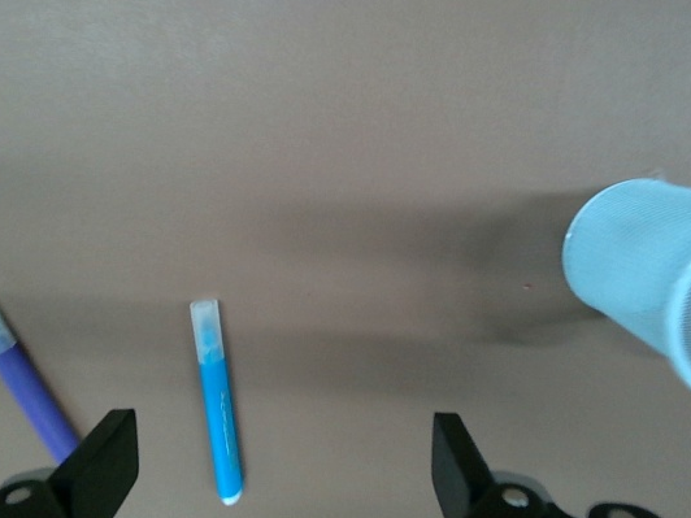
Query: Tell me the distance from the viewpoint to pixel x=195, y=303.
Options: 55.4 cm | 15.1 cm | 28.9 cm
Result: 28.9 cm
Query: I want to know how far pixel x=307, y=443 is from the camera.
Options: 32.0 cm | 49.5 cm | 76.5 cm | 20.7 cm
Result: 32.0 cm
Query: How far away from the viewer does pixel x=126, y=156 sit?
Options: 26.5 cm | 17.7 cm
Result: 26.5 cm
